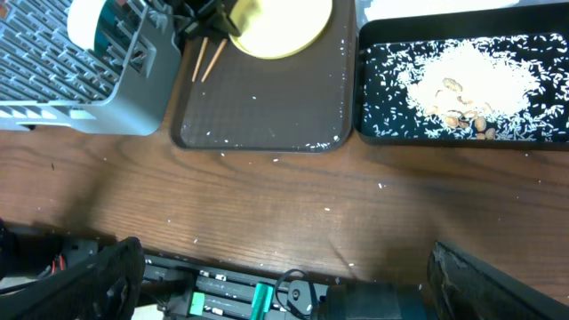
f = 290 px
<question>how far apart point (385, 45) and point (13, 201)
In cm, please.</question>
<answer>72.8cm.</answer>
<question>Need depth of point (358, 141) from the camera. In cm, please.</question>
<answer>39.6cm.</answer>
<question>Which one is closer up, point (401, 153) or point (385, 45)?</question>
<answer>Point (401, 153).</answer>
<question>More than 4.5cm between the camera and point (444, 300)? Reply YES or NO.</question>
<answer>YES.</answer>
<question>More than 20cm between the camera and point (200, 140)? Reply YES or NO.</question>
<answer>YES.</answer>
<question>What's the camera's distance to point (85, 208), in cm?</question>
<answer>49.4cm.</answer>
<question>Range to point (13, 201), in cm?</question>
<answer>55.1cm.</answer>
